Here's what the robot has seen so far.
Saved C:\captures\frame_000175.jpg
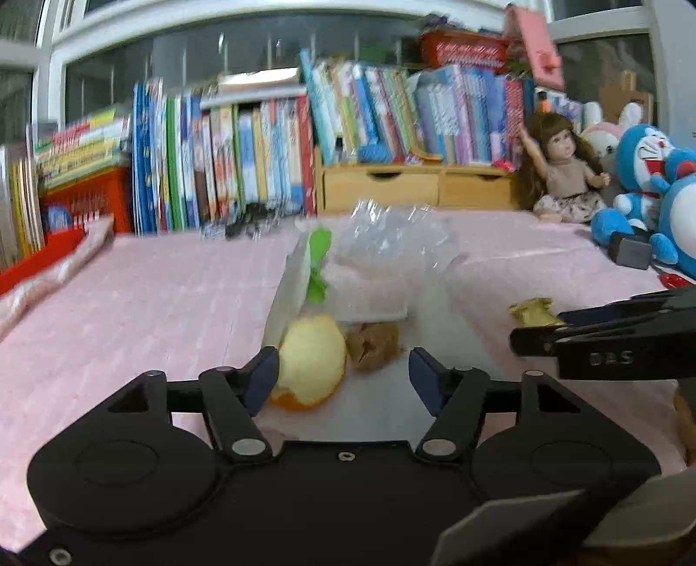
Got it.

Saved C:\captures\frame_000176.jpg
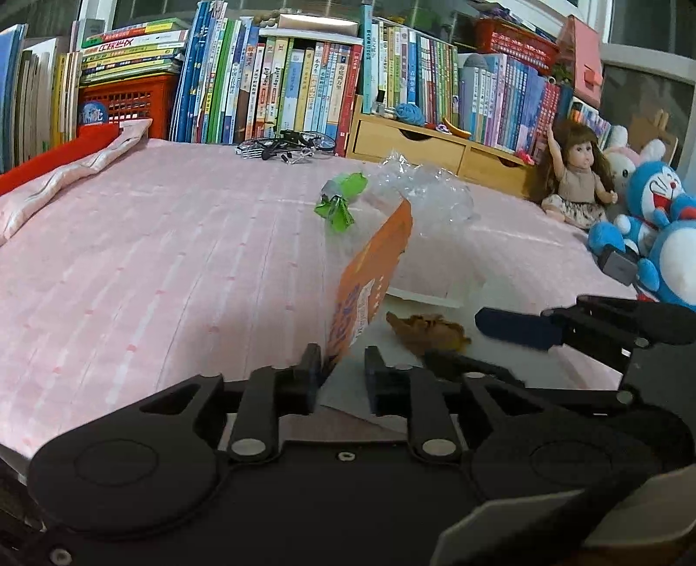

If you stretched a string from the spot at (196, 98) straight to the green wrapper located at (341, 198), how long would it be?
approximately 44 cm

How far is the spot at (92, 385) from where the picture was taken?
approximately 12 cm

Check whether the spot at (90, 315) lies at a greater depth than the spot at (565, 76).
no

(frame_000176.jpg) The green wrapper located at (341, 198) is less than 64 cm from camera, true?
yes

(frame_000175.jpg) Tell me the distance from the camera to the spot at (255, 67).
approximately 73 cm

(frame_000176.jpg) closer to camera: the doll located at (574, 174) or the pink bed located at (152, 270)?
the pink bed

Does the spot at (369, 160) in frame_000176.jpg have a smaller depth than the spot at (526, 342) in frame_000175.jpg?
no

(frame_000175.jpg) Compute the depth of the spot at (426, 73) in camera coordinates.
approximately 58 cm

